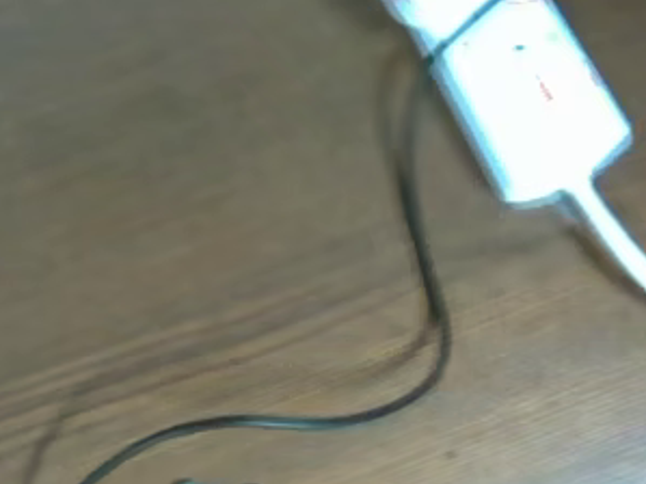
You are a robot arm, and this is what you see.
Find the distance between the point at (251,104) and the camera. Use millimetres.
400 mm.
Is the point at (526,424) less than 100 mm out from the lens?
Nope.
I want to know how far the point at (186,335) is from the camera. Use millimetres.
354 mm.
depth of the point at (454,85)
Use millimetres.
383 mm.
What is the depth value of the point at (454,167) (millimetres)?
388 mm.
